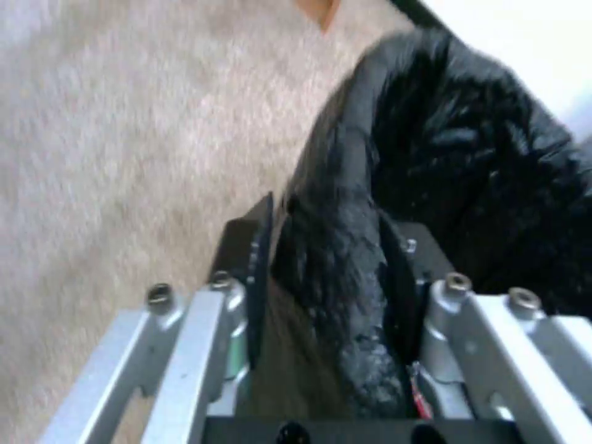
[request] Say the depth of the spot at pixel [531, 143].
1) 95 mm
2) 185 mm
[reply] 2
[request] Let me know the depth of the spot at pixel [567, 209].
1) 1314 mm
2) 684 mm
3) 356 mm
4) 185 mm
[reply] 4
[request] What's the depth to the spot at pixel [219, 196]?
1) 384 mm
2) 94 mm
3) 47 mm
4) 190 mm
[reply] 1
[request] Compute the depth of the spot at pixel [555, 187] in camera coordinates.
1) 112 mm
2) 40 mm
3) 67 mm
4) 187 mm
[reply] 4
